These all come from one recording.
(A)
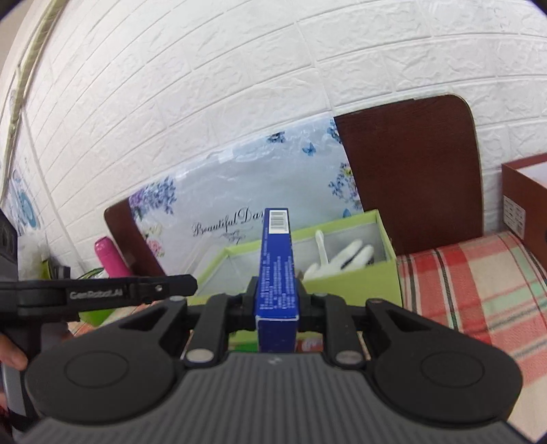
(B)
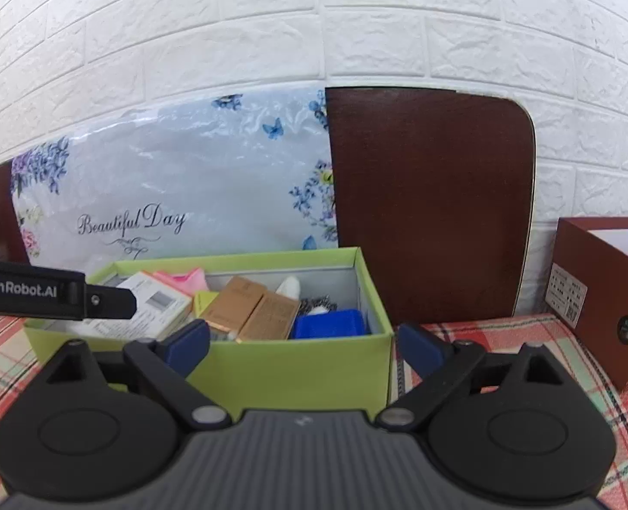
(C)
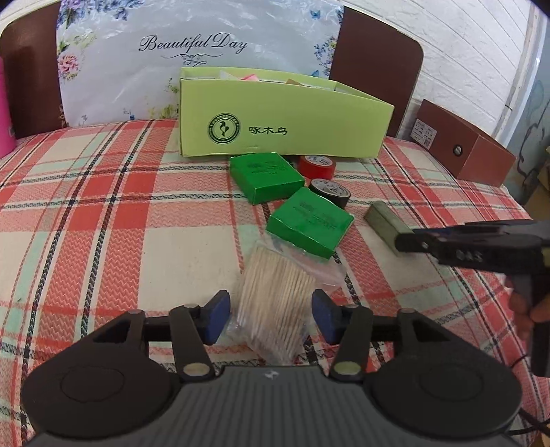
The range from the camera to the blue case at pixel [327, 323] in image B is 9 in.
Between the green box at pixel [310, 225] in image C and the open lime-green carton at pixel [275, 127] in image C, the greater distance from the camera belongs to the open lime-green carton.
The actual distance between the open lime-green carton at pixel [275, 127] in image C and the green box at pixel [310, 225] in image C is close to 5 in.
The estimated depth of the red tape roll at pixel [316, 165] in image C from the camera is 12 in.
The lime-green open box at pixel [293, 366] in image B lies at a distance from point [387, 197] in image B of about 7 in.
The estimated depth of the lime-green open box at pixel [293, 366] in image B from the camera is 7 in.
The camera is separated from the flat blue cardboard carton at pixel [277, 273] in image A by 5 in.
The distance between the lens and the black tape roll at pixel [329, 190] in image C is 10 in.
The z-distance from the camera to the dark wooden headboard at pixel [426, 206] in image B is 11 in.
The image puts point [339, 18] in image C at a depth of 12 in.
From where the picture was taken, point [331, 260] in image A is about 14 in away.
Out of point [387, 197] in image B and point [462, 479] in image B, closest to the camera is point [462, 479] in image B.
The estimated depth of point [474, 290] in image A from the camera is 10 in.
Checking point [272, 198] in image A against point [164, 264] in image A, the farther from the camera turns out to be point [164, 264] in image A.
